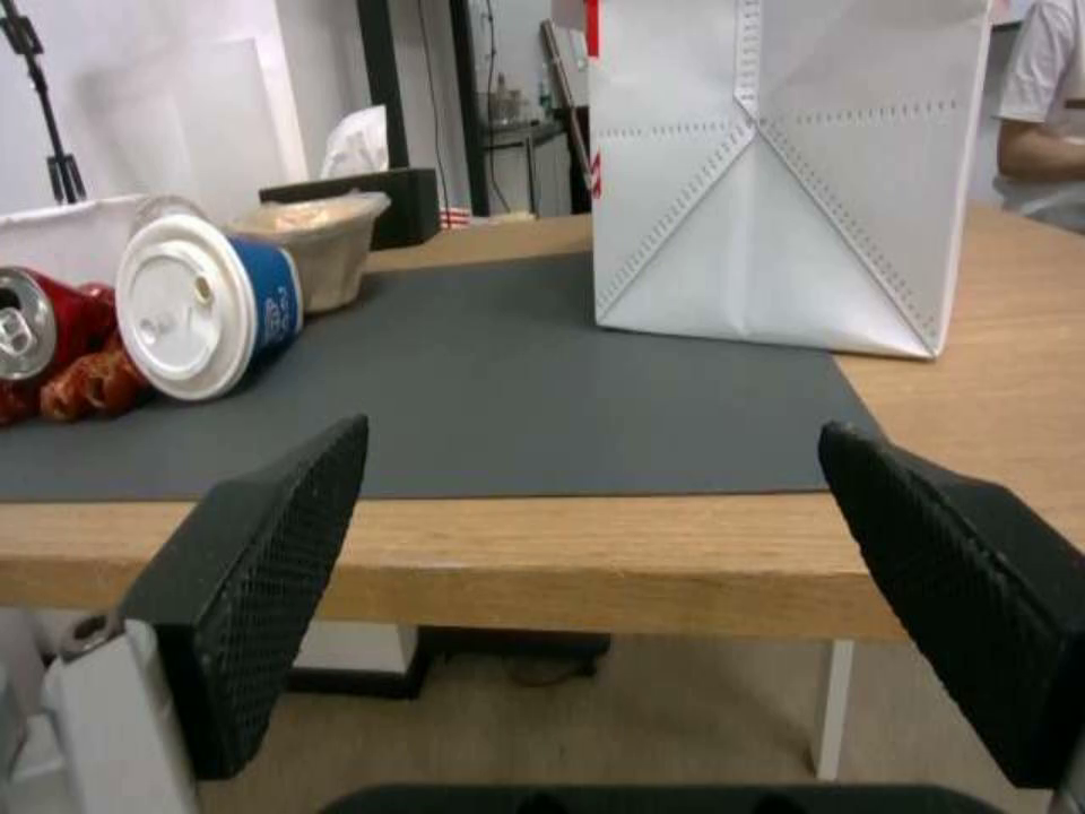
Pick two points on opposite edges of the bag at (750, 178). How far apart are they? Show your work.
Real size ≈ 18.5 cm
Opposite edges: (593, 178), (968, 178)
Size in pixels = 968 - 593 = 375 px
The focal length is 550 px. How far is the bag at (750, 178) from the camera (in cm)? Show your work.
Depth = focal length × real size / size in pixels = 550 × 18.5 / 375 = 27.1 cm
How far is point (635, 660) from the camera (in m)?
1.12
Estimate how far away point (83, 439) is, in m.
0.32
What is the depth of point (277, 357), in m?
0.39
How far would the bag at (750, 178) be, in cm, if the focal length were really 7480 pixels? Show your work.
Depth = focal length × real size / size in pixels = 7480 × 18.5 / 375 = 369.0 cm
